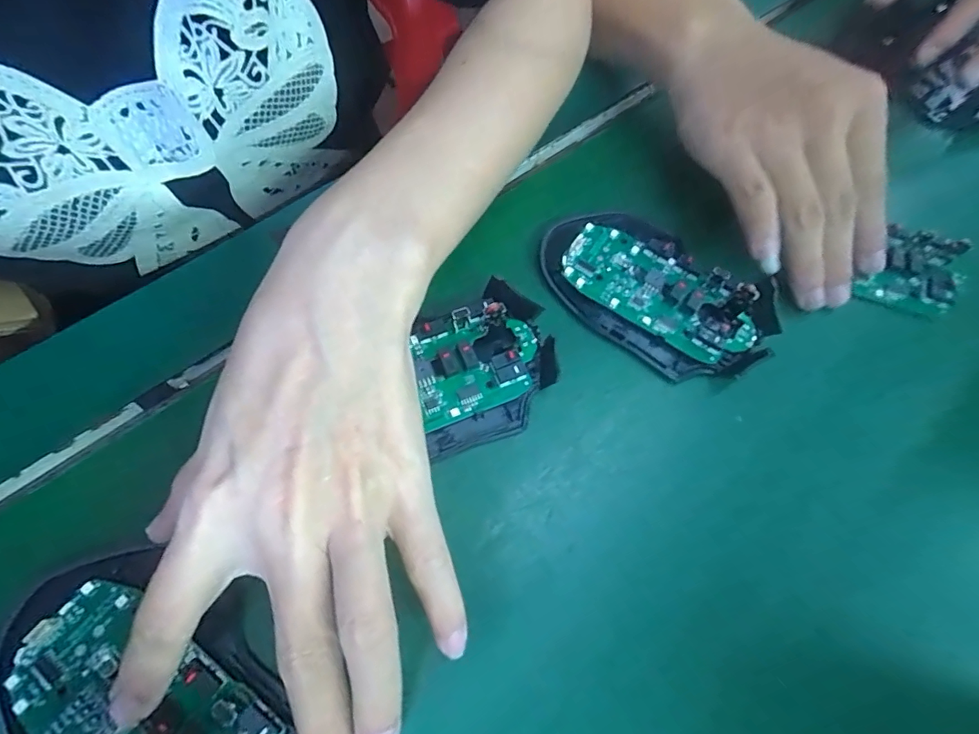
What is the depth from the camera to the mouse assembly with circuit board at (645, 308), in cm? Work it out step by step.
Opposite edges: (539, 248), (772, 352)
Physical size across the line of sight: about 12.4 cm
Size in pixels = sqrt((772 - 539)^2 + (352 - 248)^2) = 255 px
Focal length: about 460 px
Distance = focal length * physical size / size in pixels = 460 * 12.4 / 255 = 22.4 cm
